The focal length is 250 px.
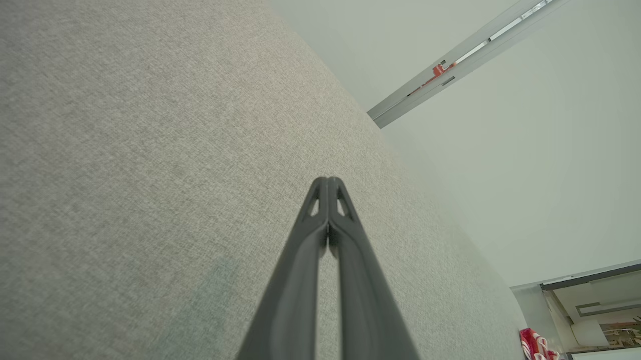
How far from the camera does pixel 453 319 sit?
0.973ft

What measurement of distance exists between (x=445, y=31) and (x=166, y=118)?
661mm

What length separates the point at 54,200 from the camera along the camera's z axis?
0.108 meters

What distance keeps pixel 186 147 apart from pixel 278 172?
7.2cm

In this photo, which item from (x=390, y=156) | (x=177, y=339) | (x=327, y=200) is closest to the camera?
(x=327, y=200)

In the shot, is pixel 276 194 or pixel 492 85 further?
pixel 492 85

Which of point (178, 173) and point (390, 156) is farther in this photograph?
point (390, 156)

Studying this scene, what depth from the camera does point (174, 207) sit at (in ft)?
0.465

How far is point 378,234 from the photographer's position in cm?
26.3

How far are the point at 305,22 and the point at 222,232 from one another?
66.3 centimetres

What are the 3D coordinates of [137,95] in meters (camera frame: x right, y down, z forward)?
(-0.118, -0.050, 0.155)

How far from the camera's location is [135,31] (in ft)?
0.580

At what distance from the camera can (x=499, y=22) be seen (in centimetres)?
54.4

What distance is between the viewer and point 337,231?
0.074m

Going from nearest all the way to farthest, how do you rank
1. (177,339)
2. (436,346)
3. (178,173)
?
(177,339)
(178,173)
(436,346)

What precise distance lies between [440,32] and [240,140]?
2.026 feet

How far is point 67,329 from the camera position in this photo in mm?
96

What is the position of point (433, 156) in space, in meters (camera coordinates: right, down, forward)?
(0.362, -0.048, 0.784)

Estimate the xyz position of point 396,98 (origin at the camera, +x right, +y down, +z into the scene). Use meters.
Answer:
(0.221, -0.214, 0.711)

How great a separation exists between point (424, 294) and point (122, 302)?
0.911ft

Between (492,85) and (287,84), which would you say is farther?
(492,85)

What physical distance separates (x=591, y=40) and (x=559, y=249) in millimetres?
727

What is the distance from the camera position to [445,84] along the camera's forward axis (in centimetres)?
65.4
